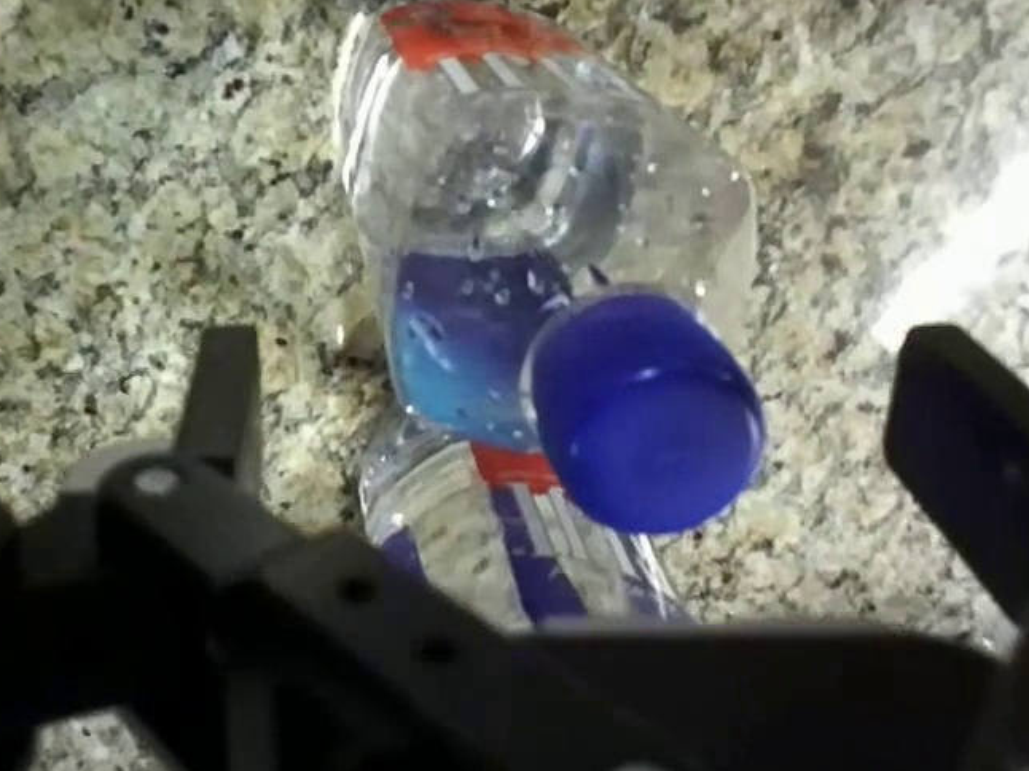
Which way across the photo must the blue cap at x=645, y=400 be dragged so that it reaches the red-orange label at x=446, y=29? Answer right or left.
left
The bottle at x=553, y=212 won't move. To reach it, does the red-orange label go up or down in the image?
down
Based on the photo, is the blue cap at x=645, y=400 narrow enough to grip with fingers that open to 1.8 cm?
no
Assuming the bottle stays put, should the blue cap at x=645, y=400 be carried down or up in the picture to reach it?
up
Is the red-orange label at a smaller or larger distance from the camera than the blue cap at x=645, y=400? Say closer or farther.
farther
